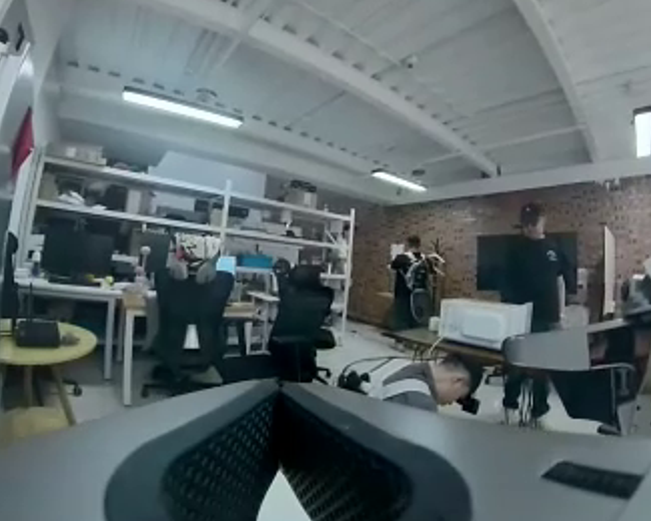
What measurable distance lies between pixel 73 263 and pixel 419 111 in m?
3.77

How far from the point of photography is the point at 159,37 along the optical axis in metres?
1.94

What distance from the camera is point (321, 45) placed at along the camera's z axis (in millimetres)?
2128

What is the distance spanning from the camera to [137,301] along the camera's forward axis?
1942 millimetres

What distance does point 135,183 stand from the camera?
2.85 m

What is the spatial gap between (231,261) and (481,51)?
2825mm

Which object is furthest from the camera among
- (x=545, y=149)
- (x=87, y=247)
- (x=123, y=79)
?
(x=545, y=149)

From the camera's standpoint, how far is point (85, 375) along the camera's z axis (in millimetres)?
1998

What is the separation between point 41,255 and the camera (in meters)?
1.93

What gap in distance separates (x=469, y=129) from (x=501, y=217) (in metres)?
1.65

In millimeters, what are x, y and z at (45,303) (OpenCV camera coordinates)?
(-2488, 464, 2058)

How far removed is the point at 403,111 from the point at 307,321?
228.7 centimetres

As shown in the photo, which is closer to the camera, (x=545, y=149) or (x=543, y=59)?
(x=543, y=59)

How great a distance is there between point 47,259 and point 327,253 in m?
3.83

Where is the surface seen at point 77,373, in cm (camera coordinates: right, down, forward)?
(-202.3, 101.4, 198.5)

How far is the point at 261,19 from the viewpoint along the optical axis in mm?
1808

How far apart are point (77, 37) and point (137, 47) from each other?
60.0cm

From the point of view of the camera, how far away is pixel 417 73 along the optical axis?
242.3 cm

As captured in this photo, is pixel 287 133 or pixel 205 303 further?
pixel 287 133

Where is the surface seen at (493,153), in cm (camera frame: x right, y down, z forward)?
(244.4, -147.2, 395.4)

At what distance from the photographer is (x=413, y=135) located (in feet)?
12.24

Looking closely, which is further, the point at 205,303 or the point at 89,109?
the point at 89,109

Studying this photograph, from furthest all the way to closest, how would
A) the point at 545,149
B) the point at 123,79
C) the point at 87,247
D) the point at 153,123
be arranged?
the point at 545,149 → the point at 153,123 → the point at 123,79 → the point at 87,247
